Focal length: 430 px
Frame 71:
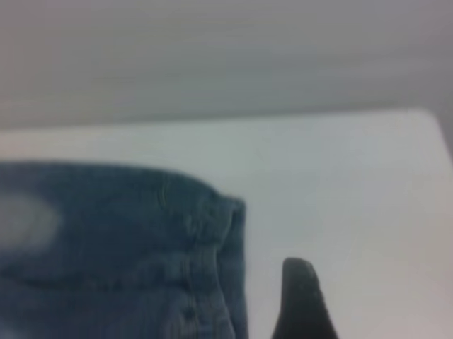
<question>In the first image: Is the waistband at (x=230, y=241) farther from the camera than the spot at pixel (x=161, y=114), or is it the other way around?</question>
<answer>the spot at pixel (x=161, y=114)</answer>
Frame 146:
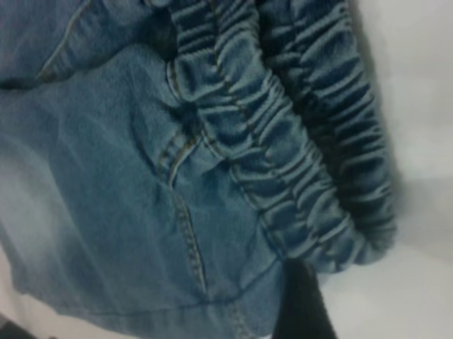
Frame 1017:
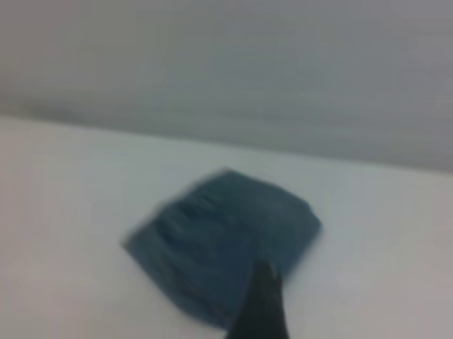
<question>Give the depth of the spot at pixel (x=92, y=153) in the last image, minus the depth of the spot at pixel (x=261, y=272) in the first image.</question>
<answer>15.3 in</answer>
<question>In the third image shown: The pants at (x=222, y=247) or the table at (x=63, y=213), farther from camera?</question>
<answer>the table</answer>
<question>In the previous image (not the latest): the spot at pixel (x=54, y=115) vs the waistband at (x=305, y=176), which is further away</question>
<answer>the spot at pixel (x=54, y=115)</answer>
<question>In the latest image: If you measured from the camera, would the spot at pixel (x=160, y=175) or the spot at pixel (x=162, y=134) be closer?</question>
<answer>the spot at pixel (x=160, y=175)</answer>
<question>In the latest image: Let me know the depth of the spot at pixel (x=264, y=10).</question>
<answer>30.9 in</answer>
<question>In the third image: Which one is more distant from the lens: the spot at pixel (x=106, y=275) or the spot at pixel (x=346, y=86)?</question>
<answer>the spot at pixel (x=346, y=86)</answer>
